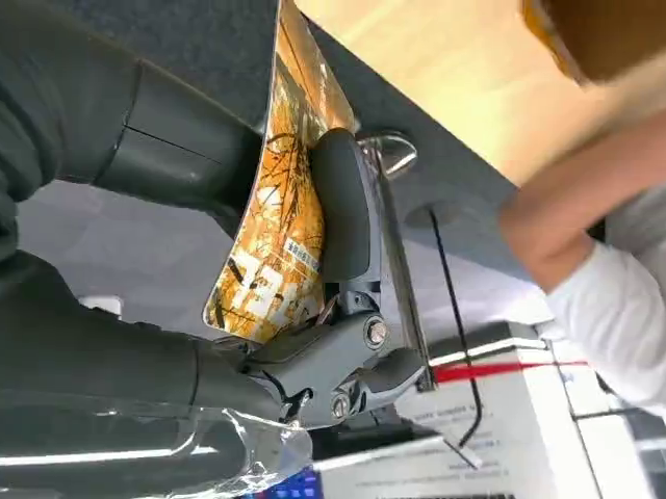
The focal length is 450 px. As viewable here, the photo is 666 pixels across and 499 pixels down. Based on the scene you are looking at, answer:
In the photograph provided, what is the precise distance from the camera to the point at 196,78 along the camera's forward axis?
1.319m

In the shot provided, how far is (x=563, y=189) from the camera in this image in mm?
528

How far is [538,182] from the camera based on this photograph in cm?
56.4

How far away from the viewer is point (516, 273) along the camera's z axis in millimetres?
3884

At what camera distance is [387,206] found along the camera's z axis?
1808mm

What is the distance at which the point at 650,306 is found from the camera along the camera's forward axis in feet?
1.939

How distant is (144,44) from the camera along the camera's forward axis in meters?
1.178

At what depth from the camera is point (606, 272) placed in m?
0.596

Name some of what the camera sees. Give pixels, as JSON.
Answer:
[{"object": "card", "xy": [279, 218]}]
